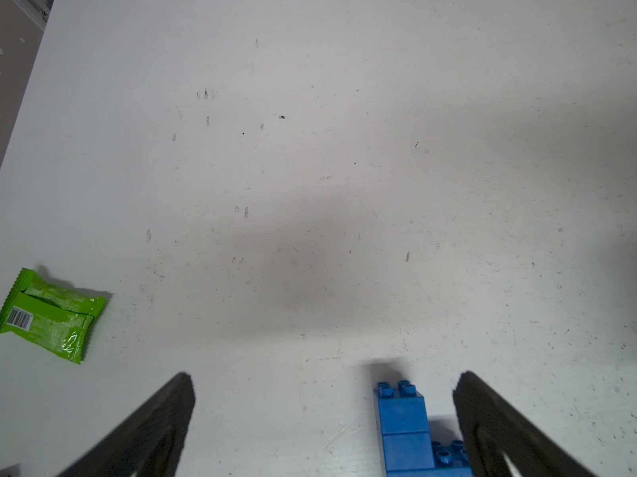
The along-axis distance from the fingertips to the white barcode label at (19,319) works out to 11.3cm.
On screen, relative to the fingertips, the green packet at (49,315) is higher.
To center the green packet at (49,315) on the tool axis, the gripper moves 23.5cm to the left and 7.6cm down.
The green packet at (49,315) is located 27.2cm from the end effector's fingertips.
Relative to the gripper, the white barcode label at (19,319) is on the left.
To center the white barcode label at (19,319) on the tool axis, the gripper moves 26.2cm to the left and 7.9cm down.
